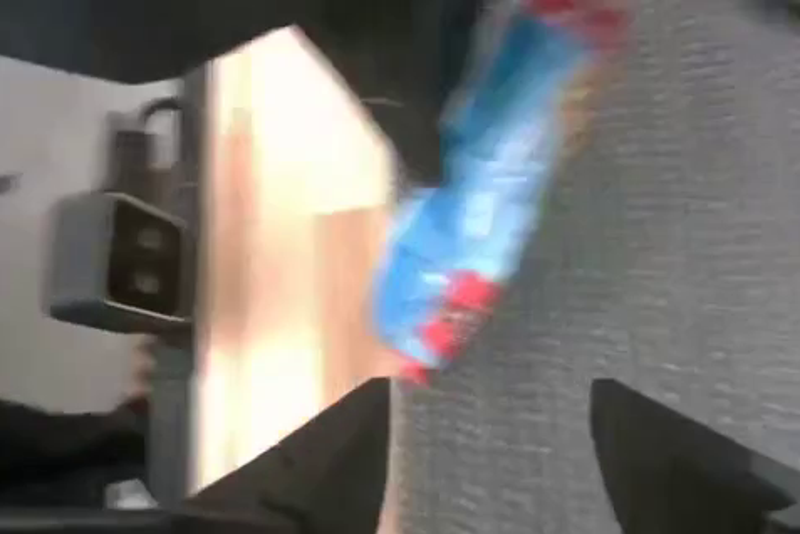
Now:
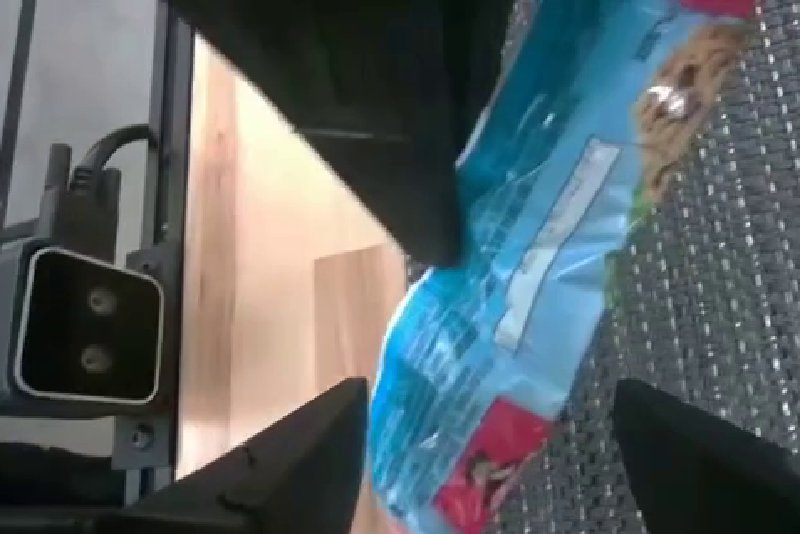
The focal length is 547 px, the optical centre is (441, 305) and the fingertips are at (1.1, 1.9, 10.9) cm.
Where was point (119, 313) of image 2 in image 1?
[162, 249]
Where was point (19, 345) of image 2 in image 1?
[100, 266]
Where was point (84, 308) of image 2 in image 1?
[136, 244]
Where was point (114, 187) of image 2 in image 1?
[153, 147]
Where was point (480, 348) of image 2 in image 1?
[458, 240]
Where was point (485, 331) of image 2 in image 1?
[462, 229]
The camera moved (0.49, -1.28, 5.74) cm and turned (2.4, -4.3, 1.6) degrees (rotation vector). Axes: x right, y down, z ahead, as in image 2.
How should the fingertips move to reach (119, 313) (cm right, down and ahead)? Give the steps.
Match in image 1: (162, 249)
Lens distortion: small
Corrected for the turn = (162, 249) rotated by (-2.4, 4.3, -1.6) degrees = (212, 281)
Disparity in x = 212 - 119 = 93 px
Pixels from centre = 212 - 441 = -229 px
Depth = (focal length * move right - pixels from centre * move ahead) / disparity = (547 * 0.49 - (-229) * 5.74) / 93 = (268.03 - (-1314.46)) / 93 = 1582.49 / 93 = 17.0 cm
Right of the camera = (x - centre x) * depth / focal length = (119 - 441) * 17.0 / 547 = -10.0 cm
Down from the camera = (y - centre y) * depth / focal length = (313 - 305) * 17.0 / 547 = 0.2 cm
Offset = (right, down, depth) - fingertips = (-10.0, 0.2, 17.0) - (1.1, 1.9, 10.9) = (-11.1, -1.7, 6.1) cm
Between the fingers? no
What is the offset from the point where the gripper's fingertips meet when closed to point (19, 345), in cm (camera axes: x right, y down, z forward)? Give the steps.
Match in image 1: (100, 266)
Lens distortion: small
Corrected for the turn = (100, 266) rotated by (-2.4, 4.3, -1.6) degrees = (154, 299)
Disparity in x = 154 - 19 = 135 px
Pixels from centre = 154 - 441 = -287 px
Depth = (focal length * move right - pixels from centre * move ahead) / disparity = (547 * 0.49 - (-287) * 5.74) / 135 = (268.03 - (-1647.38)) / 135 = 1915.41 / 135 = 14.2 cm
Right of the camera = (x - centre x) * depth / focal length = (19 - 441) * 14.2 / 547 = -11.0 cm
Down from the camera = (y - centre y) * depth / focal length = (345 - 305) * 14.2 / 547 = 1.0 cm
Offset = (right, down, depth) - fingertips = (-11.0, 1.0, 14.2) - (1.1, 1.9, 10.9) = (-12.1, -0.9, 3.3) cm
Between the fingers? no
